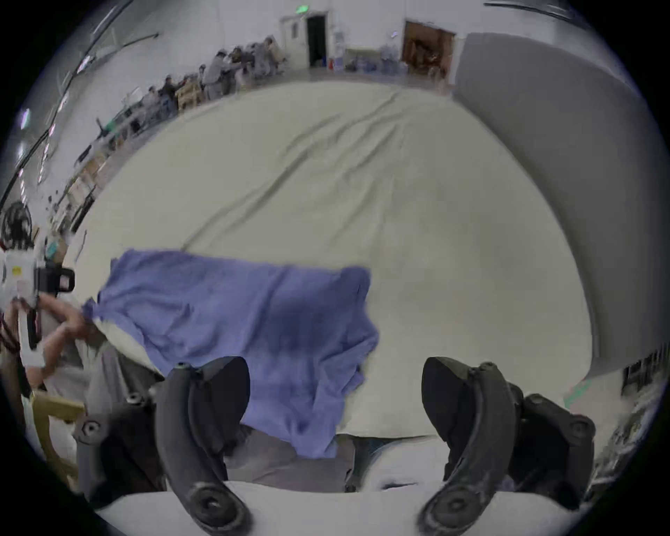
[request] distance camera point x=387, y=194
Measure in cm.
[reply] 31.2 cm, roughly.
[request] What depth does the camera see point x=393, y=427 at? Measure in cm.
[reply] I'd say 16.8 cm.
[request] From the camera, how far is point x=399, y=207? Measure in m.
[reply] Around 0.297 m.
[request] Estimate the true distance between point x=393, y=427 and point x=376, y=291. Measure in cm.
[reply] Roughly 16.6 cm in a straight line.
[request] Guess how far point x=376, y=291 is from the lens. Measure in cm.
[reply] It's roughly 23.6 cm from the lens.
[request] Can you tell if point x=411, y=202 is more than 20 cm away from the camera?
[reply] Yes.
